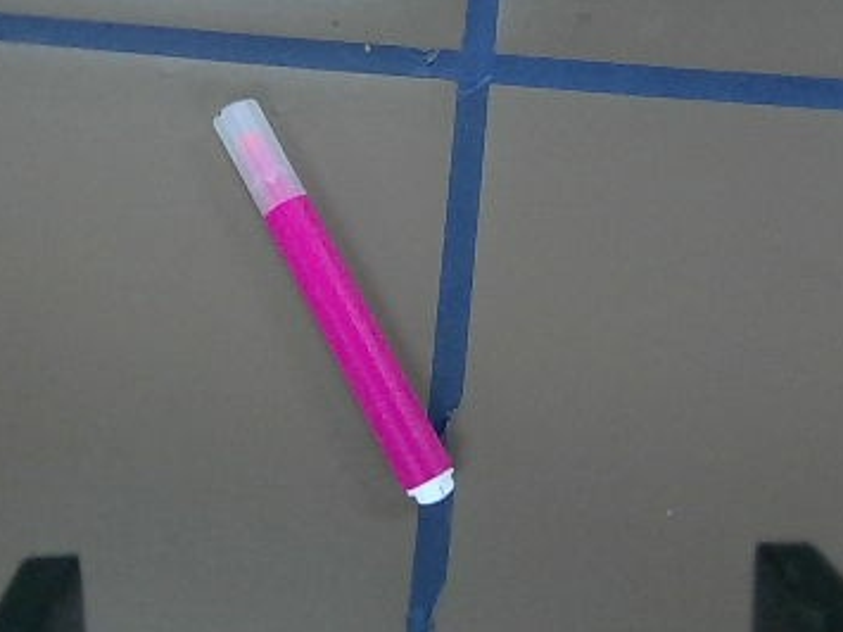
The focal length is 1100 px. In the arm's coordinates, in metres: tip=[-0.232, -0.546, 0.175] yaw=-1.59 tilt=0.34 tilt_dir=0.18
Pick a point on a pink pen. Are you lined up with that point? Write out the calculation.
Pink pen: at (376, 376)
Where the gripper would land: (417, 505)
Offset right in the image ≈ -0.011 m
Offset up in the image ≈ 0.037 m
Image right, in the arm's axes = (cos(yaw), sin(yaw)) = (cos(-1.59), sin(-1.59)) = (-0.019, -1.000)
Image up, in the arm's axes = (-sin(yaw), cos(yaw)) = (1.000, -0.019)
Move = offset right * image right + offset up * image up = -0.011 * (-0.019, -1.000) + 0.037 * (1.000, -0.019) = (0.037, 0.010) m
Goal = tip + move = (-0.232, -0.546) + (0.037, 0.010) = (-0.195, -0.536) m
Distance to move = sqrt(0.037^2 + 0.010^2) = 0.038 m
Lined up (within 0.02 m)? 0.038 >= 0.02, so no
